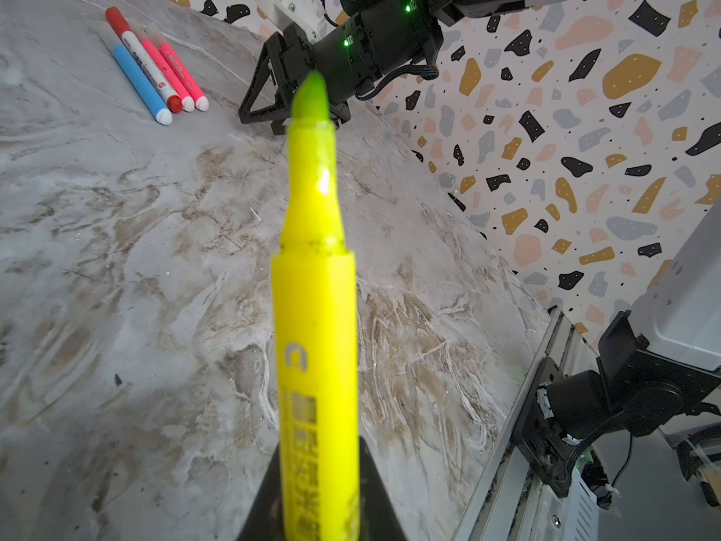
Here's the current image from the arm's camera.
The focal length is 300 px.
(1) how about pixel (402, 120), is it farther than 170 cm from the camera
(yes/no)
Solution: no
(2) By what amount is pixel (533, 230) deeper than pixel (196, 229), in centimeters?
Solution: about 42.5 cm
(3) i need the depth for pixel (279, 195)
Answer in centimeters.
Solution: about 33.9 cm
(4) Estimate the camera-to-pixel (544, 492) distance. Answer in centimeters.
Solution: about 32.3 cm
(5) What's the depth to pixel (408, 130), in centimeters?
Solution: about 77.4 cm
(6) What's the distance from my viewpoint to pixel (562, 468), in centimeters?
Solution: about 34.0 cm
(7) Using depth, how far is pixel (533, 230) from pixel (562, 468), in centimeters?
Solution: about 45.0 cm
